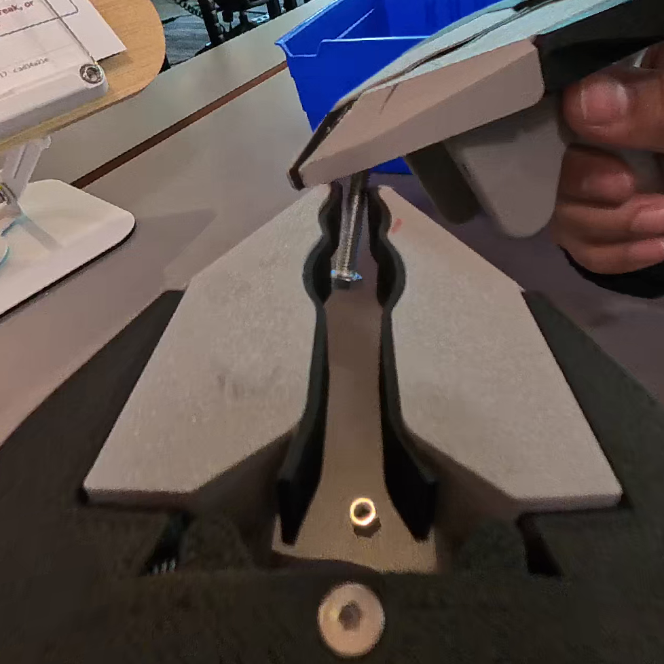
Q1. distance camera the spot at pixel (414, 554)
A1. Approximately 20.3 centimeters.

Q2. Find which of the spot at pixel (337, 112) and the spot at pixel (22, 267) lies farther from the camera.
A2. The spot at pixel (22, 267).

Q3. How far from the camera would you say the spot at pixel (452, 73) is?
A3. Approximately 12.4 centimeters.

